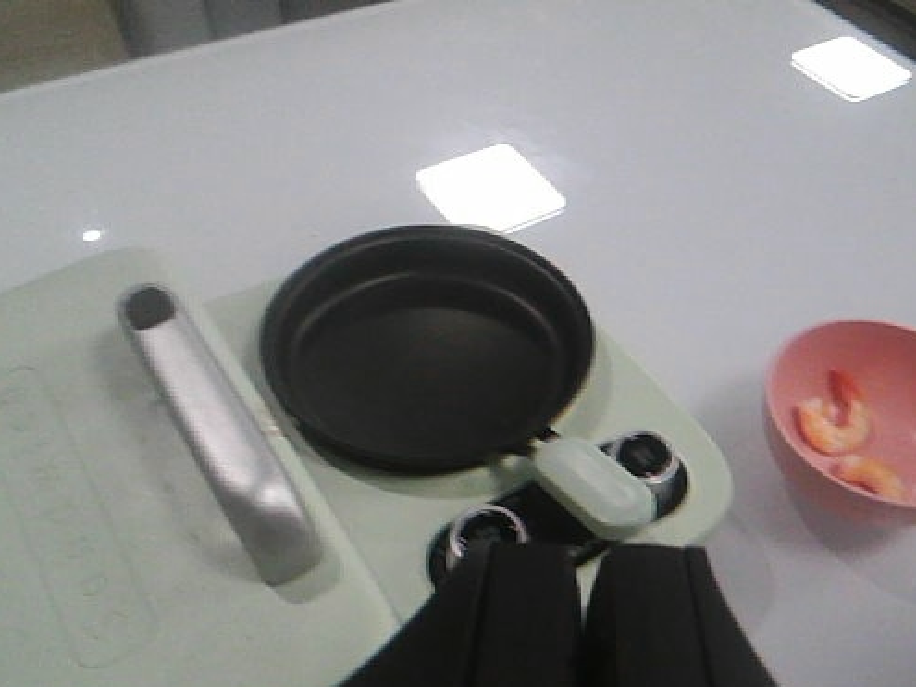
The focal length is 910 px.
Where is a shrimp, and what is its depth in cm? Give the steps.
Position in the image: (835, 426)
Endpoints: (817, 398), (863, 444)
Size in the image = sqrt((863 - 817)**2 + (444 - 398)**2) = 65 px
Physical size ~ 3.7 cm
Depth = focal length * physical size / size in the image = 910 * 3.7 / 65 = 51.8 cm
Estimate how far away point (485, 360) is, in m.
0.483
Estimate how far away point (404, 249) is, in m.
0.508
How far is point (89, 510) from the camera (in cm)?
34.0
